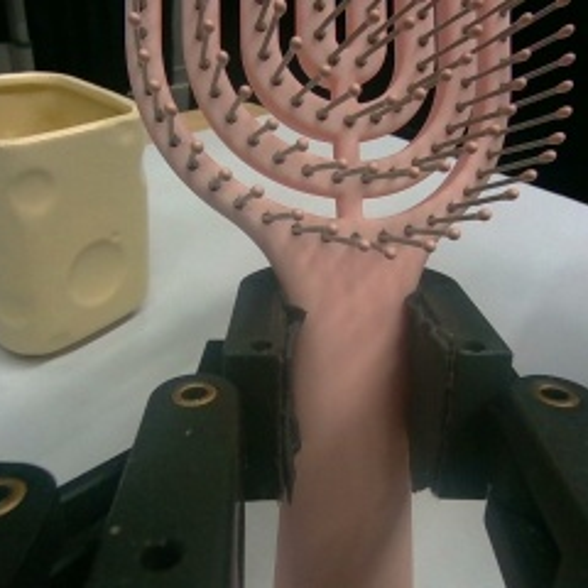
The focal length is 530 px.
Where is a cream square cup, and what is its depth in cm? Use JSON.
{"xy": [20, 140], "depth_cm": 19.5}
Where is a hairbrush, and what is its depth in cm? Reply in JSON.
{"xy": [461, 57], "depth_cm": 8.4}
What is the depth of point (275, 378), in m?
0.076
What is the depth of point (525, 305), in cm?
35.5
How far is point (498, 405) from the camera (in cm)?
7.3
